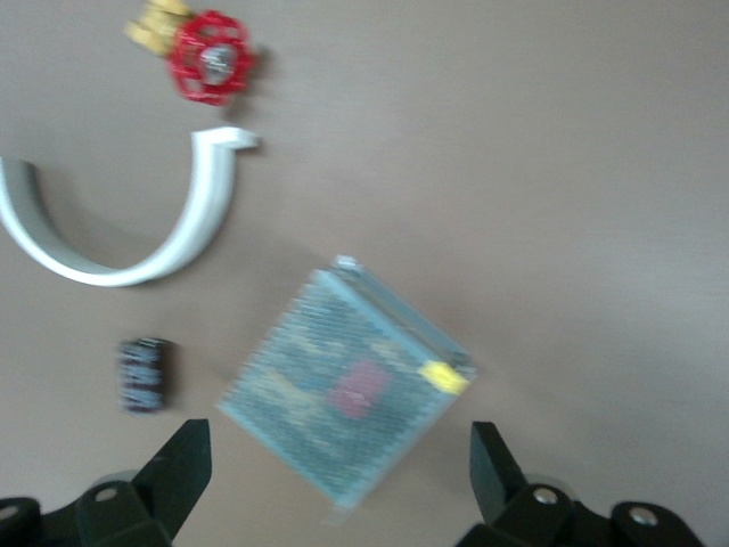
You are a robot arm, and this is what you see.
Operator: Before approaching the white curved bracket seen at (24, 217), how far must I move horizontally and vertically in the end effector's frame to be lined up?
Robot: Move 224 mm to the left and 92 mm up.
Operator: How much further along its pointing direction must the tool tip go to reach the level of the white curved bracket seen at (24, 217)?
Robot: 142 mm more.
